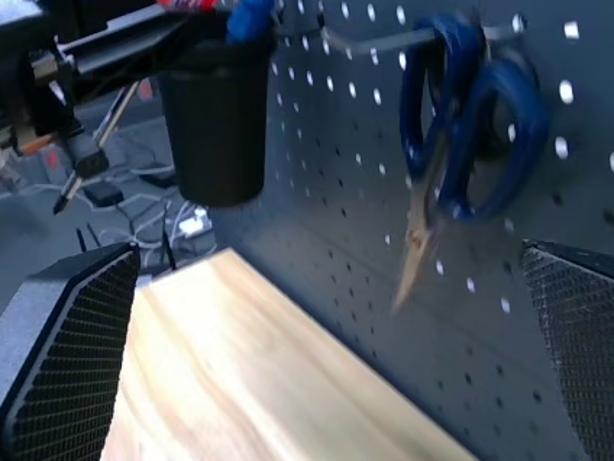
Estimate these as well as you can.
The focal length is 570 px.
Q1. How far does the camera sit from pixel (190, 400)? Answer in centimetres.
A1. 45.6 cm.

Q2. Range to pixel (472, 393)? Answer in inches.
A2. 13.7 in.

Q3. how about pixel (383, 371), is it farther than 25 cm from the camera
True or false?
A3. True.

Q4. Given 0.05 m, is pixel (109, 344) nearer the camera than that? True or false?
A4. False.

